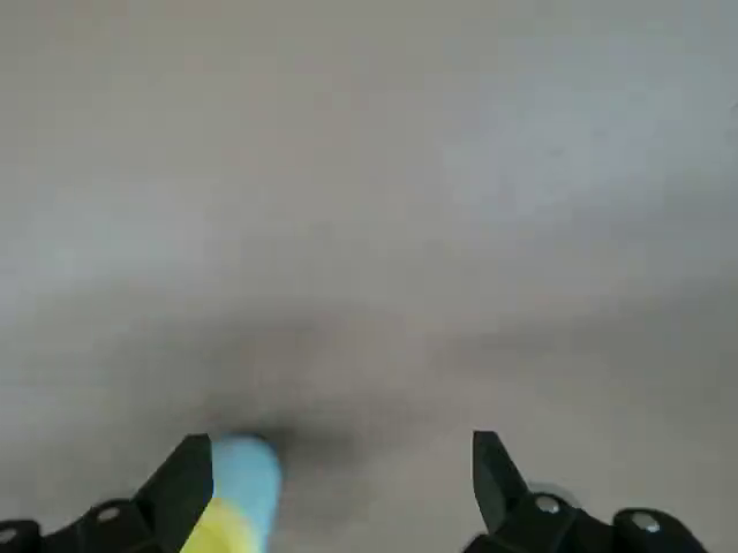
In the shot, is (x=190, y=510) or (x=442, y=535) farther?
(x=442, y=535)

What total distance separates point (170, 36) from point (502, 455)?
32.3cm

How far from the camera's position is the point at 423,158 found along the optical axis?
11.57 inches

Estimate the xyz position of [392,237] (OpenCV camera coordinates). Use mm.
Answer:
(15, -27, 299)

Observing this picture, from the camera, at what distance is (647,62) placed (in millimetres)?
282

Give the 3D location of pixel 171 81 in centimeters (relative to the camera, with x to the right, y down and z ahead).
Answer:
(-13.4, -13.3, 29.9)

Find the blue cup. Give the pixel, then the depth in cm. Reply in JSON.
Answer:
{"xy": [245, 467], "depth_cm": 28.7}

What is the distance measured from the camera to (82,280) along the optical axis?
0.312 m

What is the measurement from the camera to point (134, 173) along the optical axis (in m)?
0.305

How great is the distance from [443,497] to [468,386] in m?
0.081

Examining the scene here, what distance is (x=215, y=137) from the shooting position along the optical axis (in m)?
0.300

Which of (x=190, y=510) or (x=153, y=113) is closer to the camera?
(x=190, y=510)

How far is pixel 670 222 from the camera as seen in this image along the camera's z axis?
289 millimetres

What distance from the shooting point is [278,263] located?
0.998 ft

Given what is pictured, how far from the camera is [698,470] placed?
0.982ft

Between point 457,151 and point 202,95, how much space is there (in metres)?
0.175

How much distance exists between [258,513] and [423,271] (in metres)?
0.183

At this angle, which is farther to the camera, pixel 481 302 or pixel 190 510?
pixel 481 302
